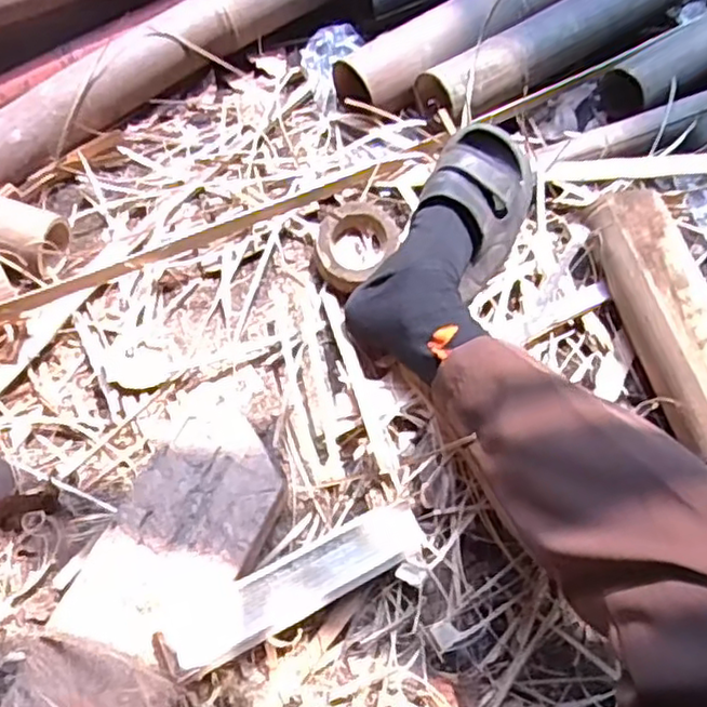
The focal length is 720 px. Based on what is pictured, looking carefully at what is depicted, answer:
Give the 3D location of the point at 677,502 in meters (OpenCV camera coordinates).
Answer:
(0.198, 0.091, 0.443)

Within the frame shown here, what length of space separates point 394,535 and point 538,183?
39.9 cm

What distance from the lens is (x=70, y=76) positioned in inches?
32.22

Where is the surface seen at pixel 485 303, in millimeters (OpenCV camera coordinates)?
(134, -51, 735)

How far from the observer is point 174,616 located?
0.57m

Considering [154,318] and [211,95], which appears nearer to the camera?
[154,318]

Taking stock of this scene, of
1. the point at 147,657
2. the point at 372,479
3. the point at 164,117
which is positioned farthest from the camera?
the point at 164,117

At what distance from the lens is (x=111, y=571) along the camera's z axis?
0.59 metres

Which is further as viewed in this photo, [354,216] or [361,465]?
[354,216]

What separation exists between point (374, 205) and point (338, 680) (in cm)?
47.0

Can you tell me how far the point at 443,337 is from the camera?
61.4 centimetres

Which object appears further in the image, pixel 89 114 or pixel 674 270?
pixel 89 114

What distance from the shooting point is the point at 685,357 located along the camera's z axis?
65.0 centimetres

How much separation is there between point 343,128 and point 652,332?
40.9 centimetres

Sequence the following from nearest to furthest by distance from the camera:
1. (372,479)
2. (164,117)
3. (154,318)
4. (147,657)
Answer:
1. (147,657)
2. (372,479)
3. (154,318)
4. (164,117)

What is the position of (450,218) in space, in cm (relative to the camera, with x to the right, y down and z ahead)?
(9.2, -12.9, 69.2)

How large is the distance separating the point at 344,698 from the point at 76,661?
0.21 metres

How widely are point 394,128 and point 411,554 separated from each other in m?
0.47

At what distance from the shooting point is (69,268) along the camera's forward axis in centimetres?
78.2

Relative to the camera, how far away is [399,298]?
2.151ft

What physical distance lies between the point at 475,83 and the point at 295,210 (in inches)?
9.54

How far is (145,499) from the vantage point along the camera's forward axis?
0.61m

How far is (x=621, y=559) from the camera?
0.45 m
